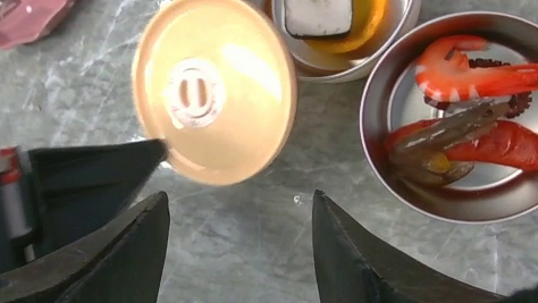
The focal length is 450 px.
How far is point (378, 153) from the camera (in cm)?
27.8
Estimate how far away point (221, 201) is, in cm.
37.8
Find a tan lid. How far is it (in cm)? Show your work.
Position in the image: (213, 72)
Edges: (172, 3), (257, 171)
Span in the image = √((257 - 172)² + (171 - 3)²) = 188 px
Actual span ≈ 10.7 cm
Depth = focal length · actual span / span in the image = 450 · 10.7 / 188 = 25.6 cm
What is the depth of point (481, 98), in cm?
26.5
